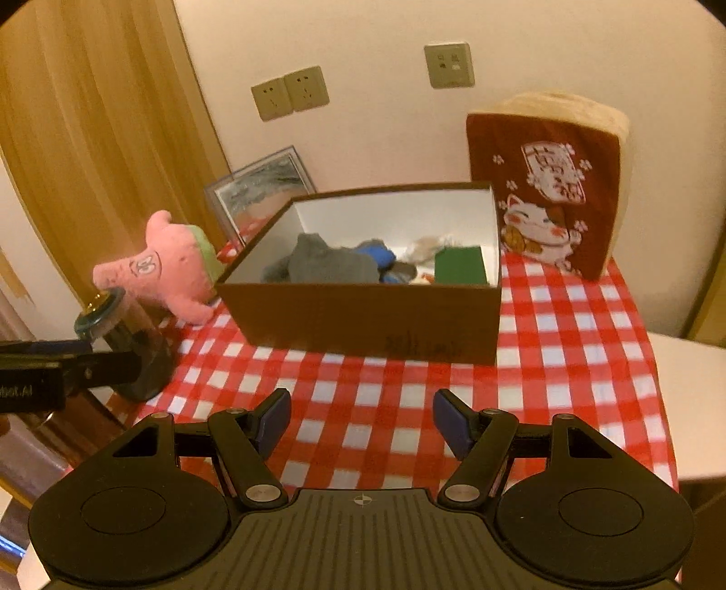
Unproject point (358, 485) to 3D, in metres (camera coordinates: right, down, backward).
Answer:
(-0.003, 0.168, -0.302)

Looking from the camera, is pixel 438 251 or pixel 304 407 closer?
pixel 304 407

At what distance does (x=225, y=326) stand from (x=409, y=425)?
1.139 ft

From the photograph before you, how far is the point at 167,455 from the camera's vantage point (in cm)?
6.3

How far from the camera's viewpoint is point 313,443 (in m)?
0.35

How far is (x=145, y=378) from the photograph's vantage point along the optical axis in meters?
0.42

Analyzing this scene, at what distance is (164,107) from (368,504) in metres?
0.79

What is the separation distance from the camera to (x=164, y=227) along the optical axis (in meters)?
0.54

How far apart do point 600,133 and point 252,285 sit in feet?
1.49

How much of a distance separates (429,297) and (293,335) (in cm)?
19.4

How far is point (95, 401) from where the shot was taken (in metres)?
0.34

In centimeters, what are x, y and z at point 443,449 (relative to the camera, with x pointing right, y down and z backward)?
(8.2, 13.4, -31.1)

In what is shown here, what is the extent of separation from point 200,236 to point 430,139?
1.591ft

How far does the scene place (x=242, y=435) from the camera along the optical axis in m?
0.08

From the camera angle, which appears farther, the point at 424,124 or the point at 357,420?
the point at 424,124

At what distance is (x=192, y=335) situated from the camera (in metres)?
0.54

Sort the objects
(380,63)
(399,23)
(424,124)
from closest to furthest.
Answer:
1. (399,23)
2. (380,63)
3. (424,124)

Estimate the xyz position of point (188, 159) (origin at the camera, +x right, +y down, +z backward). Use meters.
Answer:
(-0.385, -0.343, -0.630)

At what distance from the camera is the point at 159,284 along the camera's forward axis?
1.626ft

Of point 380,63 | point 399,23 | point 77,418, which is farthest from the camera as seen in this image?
point 380,63

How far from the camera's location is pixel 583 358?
13.21 inches

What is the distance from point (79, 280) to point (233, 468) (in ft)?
1.86

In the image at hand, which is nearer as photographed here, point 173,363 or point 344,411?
point 344,411
